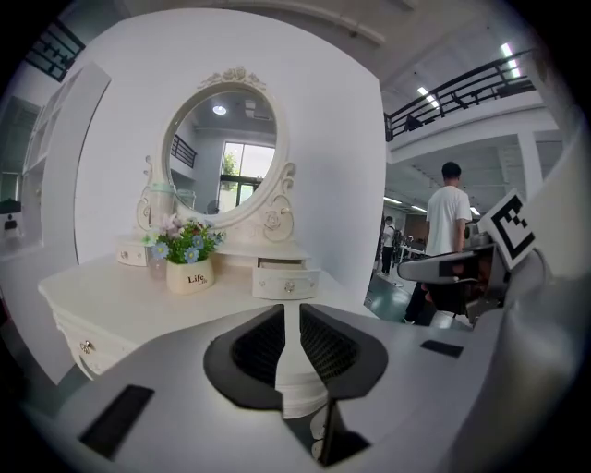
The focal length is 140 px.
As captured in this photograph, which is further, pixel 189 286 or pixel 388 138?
pixel 388 138

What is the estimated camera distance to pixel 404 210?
13.172ft

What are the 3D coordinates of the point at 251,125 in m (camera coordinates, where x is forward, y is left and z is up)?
(0.466, 0.177, 0.457)

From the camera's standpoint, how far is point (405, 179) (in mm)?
3040

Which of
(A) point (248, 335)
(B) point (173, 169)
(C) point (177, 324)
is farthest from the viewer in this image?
(B) point (173, 169)

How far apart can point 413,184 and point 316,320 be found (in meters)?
4.866

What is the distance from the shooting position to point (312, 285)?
13.76 inches

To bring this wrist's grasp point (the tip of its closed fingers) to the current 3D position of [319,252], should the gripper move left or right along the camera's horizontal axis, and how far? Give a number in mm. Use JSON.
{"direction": "right", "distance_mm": 100}

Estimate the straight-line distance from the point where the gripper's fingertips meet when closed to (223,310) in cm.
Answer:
23.6

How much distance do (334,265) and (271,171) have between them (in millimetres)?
495

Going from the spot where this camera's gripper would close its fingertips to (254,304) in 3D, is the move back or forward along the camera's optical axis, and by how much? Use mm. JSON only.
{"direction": "forward", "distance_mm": 187}

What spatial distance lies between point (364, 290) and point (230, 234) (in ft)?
2.440

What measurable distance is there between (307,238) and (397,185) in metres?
4.435

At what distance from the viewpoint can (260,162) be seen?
1.640ft

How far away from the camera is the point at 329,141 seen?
54.6 centimetres

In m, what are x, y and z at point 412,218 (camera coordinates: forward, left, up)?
(4.185, -4.284, 0.672)

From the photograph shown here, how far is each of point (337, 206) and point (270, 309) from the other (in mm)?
583

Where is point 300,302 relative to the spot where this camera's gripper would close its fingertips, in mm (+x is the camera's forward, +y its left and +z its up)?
(221, -6, -112)

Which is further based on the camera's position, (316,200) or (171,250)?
(316,200)

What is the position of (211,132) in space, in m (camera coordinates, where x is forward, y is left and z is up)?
(0.443, 0.341, 0.429)

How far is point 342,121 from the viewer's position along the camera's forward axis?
0.541m

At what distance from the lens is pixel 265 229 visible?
0.508 metres

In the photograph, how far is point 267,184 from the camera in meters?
0.477

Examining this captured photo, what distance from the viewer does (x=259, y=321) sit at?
74mm

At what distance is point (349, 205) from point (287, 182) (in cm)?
30.9

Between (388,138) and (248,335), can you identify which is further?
(388,138)

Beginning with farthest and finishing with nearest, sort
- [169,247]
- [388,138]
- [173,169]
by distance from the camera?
[388,138] → [173,169] → [169,247]
